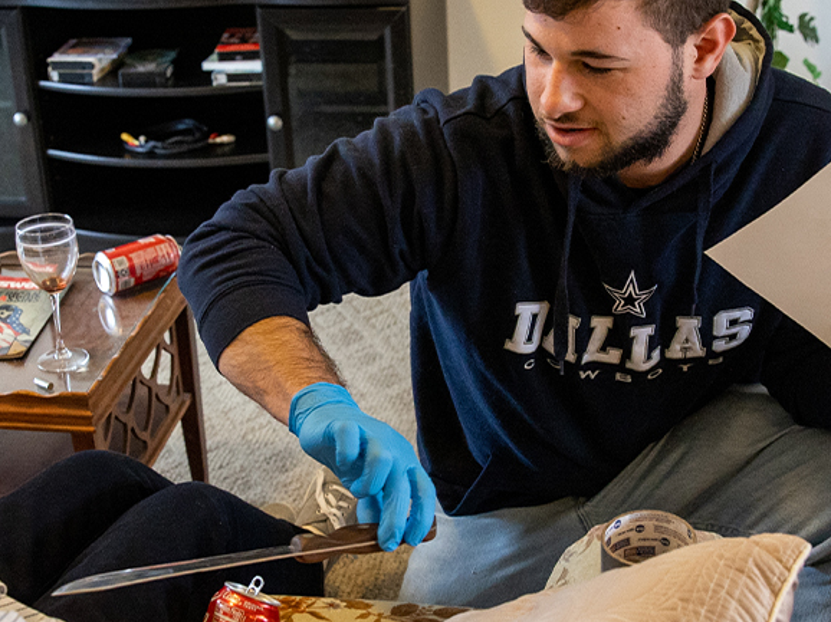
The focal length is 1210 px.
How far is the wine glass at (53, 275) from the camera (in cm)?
153.8
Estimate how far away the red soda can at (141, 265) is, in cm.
173.8
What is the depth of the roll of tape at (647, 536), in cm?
99.0
